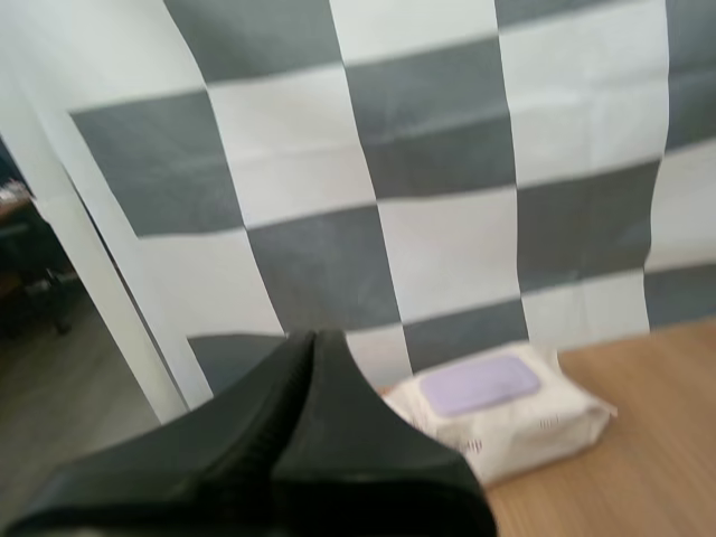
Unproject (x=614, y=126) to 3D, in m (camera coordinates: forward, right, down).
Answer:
(0.440, 0.254, -0.143)

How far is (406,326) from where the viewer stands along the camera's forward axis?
0.544m

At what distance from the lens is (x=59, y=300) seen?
273.5 centimetres

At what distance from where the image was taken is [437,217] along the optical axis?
1.622 feet

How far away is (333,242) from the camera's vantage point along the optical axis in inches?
20.03

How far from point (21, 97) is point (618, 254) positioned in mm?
676

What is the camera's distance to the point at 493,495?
404 millimetres

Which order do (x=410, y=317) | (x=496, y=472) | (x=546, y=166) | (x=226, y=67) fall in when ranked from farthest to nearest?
1. (x=410, y=317)
2. (x=546, y=166)
3. (x=226, y=67)
4. (x=496, y=472)

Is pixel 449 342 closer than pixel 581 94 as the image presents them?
No

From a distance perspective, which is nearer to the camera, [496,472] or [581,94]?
[496,472]

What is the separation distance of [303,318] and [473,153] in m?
0.277

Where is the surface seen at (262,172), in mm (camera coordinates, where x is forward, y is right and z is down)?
(469, -112, -102)

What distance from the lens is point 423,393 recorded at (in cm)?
43.4

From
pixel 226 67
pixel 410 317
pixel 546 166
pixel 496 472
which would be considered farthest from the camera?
pixel 410 317

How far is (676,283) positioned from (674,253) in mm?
45

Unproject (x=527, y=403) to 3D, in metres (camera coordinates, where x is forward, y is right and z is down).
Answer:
(0.402, 0.150, 0.127)

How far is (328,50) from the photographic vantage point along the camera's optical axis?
41.4 centimetres

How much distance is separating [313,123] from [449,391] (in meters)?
0.301

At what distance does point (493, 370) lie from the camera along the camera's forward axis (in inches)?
17.34

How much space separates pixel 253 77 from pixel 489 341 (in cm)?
40.9

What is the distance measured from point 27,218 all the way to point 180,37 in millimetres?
2401

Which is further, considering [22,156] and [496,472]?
[22,156]

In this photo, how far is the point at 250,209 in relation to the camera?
0.485 m
